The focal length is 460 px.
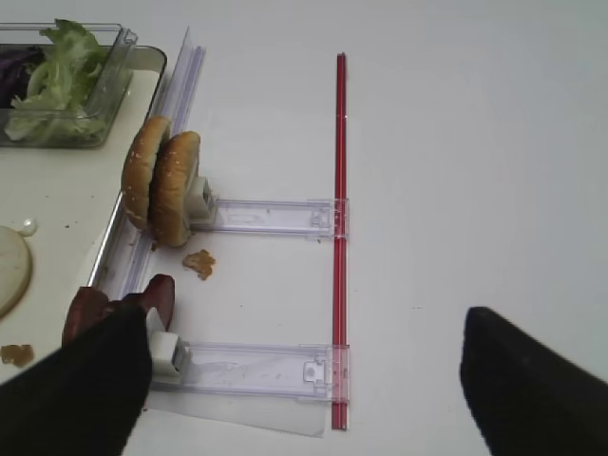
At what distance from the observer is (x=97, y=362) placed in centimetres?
9.3

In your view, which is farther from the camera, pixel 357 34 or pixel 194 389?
pixel 357 34

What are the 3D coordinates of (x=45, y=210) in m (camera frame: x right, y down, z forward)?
(-0.227, -0.003, 0.406)

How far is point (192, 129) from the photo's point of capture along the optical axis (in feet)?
1.52

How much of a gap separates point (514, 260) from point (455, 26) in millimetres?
322

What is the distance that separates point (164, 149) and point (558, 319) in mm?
317

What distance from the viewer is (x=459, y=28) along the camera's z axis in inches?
22.00

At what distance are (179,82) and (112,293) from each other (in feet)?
0.82

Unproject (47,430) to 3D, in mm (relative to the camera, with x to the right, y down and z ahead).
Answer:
(-42, 36, 76)

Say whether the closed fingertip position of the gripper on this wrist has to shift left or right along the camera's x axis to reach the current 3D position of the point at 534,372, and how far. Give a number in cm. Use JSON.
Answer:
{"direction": "right", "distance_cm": 4.2}

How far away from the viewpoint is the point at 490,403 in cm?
10.3

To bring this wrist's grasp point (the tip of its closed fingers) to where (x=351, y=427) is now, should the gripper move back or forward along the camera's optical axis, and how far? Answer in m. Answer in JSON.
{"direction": "forward", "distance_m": 0.186}

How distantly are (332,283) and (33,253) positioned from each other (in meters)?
0.24

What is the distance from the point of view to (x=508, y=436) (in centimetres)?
9.6

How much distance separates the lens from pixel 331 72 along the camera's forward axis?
0.51 metres

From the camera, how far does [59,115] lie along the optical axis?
1.380 feet

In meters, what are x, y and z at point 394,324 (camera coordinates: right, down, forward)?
(0.066, 0.082, 0.346)

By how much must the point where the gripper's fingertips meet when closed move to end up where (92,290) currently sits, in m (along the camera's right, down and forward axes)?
(-0.135, 0.015, 0.177)

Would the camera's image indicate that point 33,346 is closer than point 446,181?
Yes

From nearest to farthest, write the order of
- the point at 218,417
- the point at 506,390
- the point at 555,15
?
1. the point at 506,390
2. the point at 218,417
3. the point at 555,15

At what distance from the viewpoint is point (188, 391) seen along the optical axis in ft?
1.05

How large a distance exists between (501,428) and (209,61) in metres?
0.50

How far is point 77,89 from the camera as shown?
44.7cm

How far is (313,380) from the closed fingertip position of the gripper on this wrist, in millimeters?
219

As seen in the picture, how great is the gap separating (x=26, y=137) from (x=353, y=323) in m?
0.35

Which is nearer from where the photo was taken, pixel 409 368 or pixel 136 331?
pixel 136 331

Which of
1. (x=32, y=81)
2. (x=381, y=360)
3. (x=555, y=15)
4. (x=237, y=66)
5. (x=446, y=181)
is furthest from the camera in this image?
(x=555, y=15)
